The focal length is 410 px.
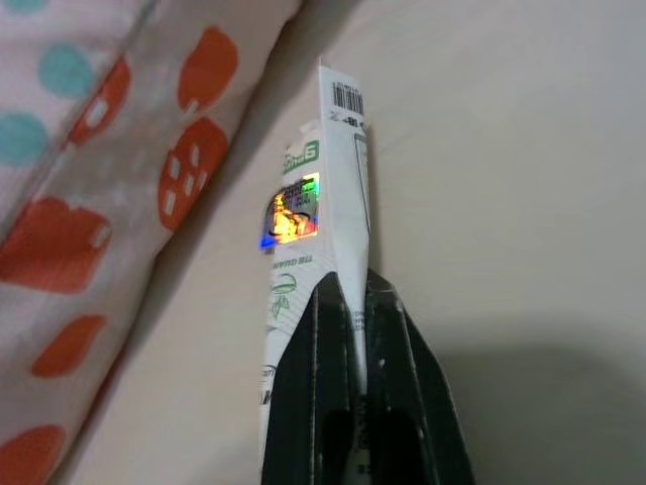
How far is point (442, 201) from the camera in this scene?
12.2 centimetres

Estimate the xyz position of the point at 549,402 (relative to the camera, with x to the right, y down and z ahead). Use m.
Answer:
(0.047, 0.034, 0.085)

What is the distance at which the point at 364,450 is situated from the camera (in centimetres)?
7.3

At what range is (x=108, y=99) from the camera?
0.134 m

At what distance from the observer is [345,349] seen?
0.075 meters

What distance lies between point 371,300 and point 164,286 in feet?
0.389

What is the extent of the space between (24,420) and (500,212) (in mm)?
175

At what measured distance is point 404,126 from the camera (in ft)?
0.489

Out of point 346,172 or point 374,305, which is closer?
point 374,305

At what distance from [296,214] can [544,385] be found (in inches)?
3.24

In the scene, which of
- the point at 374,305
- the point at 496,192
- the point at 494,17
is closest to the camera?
the point at 374,305

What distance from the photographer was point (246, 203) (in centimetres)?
16.9

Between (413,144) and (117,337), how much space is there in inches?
5.41

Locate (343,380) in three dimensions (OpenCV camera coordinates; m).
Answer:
(0.003, 0.024, 0.070)

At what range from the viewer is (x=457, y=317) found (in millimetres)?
101

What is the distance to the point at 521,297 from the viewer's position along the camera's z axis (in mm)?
98

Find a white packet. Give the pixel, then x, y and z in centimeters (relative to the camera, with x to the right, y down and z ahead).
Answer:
[323, 232], at (-0.1, -0.2, 11.5)
